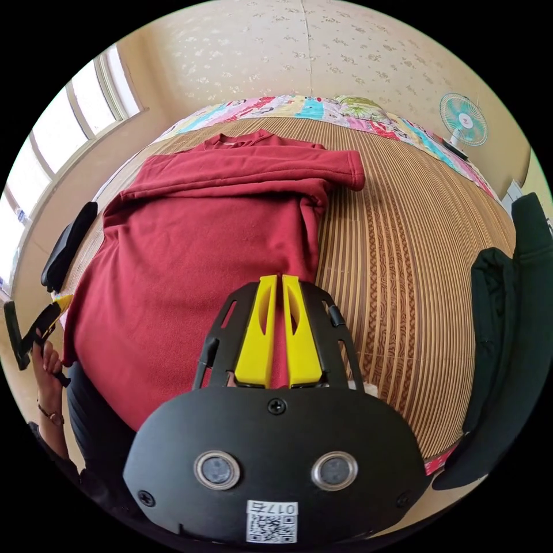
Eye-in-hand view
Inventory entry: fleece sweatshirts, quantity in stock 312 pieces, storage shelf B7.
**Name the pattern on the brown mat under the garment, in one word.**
Striped

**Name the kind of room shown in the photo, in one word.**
Bedroom

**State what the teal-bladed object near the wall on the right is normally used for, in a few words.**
Blowing air to cool people

**checking depth order, the point at 396,244 or the point at 383,184 nearer the camera?**
point at 396,244

**Measure how far the point at 396,244 and the bed at 415,242 are from each other. In cm, please.**
4.7

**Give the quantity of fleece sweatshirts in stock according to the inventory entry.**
There are 312 pieces in stock.

**What's the camera depth reading for the bed at 415,242? In cm, please.**
19.9

**How far does the camera sit from the point at 363,242? In cm, please.**
20.6

